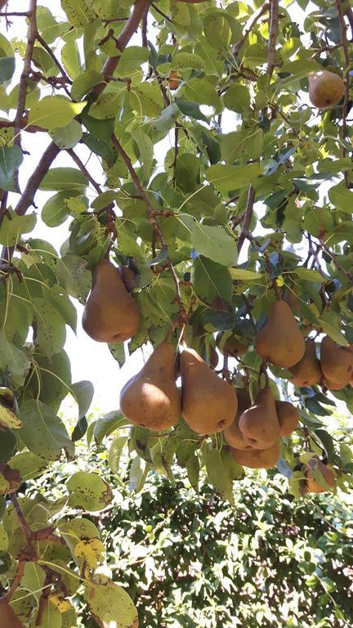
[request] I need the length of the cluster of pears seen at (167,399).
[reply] 12.7 cm
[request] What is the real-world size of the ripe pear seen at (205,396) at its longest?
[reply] 10.0 cm
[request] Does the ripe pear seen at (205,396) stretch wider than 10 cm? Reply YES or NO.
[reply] NO
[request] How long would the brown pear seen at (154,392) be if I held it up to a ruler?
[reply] 9.8 cm
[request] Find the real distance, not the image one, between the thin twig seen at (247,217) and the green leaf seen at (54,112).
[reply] 43.2 cm
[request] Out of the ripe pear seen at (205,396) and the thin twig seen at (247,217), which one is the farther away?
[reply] the thin twig
